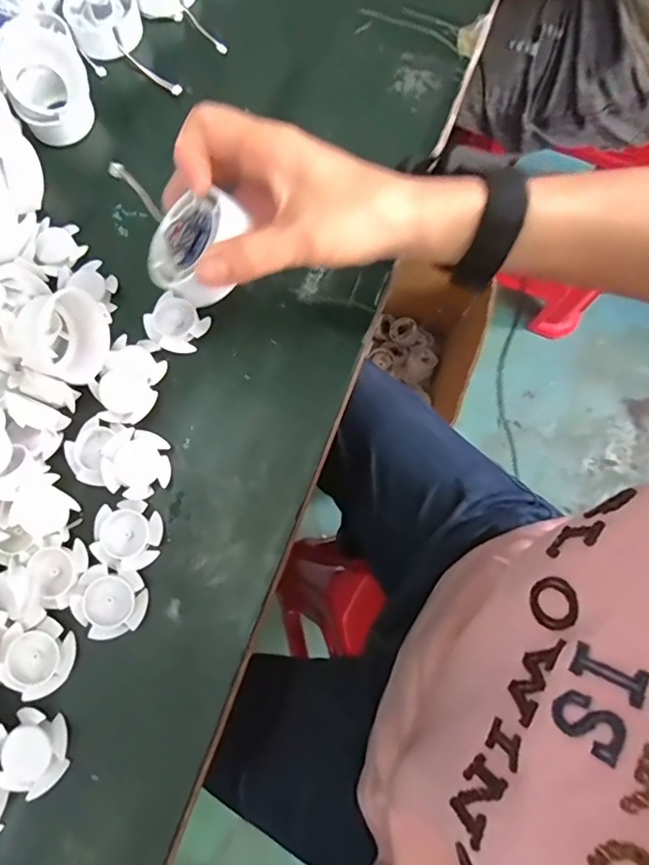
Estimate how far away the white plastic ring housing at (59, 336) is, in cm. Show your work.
Opposite edges: (10, 336), (110, 336)
Real size ~ 6.1 cm
Apparent size = 110 - 10 = 100 px
Focal length ~ 540 px
Distance = focal length * real size / apparent size = 540 * 6.1 / 100 = 32.9 cm
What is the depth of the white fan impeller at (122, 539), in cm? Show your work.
Opposite edges: (93, 533), (163, 533)
Real size ~ 4.1 cm
Apparent size = 163 - 93 = 70 px
Distance = focal length * real size / apparent size = 540 * 4.1 / 70 = 31.6 cm
